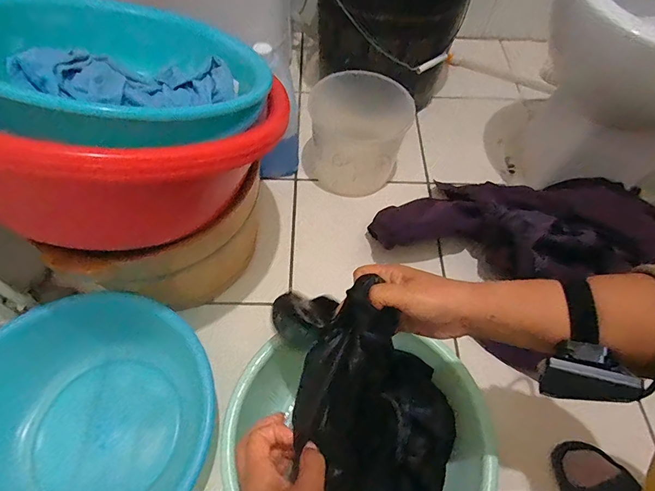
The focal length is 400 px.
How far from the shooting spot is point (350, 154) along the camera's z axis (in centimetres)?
79.8

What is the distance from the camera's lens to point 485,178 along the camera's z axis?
123.8cm

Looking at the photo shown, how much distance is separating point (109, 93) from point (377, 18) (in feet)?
1.83

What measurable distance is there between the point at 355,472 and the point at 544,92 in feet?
3.69

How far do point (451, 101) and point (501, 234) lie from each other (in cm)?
57.5

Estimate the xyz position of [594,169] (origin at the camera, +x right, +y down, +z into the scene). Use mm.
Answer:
(653, -186, 968)

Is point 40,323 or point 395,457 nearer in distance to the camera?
point 395,457

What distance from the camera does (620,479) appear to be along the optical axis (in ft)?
2.00

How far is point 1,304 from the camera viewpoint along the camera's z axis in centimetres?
64.5

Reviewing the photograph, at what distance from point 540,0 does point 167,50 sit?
1.16 metres

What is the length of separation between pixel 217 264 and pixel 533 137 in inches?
31.86

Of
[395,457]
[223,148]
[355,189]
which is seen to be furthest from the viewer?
[355,189]

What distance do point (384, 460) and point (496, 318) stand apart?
29.7 centimetres

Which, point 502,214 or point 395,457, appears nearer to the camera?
point 395,457

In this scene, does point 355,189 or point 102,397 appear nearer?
point 102,397

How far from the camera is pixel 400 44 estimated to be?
33.63 inches

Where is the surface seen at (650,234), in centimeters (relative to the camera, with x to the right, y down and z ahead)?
(57.8, -1.9, 71.0)

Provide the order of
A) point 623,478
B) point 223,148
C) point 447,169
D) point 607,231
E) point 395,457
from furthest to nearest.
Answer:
1. point 447,169
2. point 607,231
3. point 623,478
4. point 395,457
5. point 223,148

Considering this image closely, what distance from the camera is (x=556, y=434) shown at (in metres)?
0.66

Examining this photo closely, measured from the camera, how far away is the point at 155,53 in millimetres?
597

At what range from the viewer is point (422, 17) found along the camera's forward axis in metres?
0.79

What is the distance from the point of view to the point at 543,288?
1.197ft

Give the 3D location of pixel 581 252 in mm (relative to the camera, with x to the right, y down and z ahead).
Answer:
(457, 12, 714)
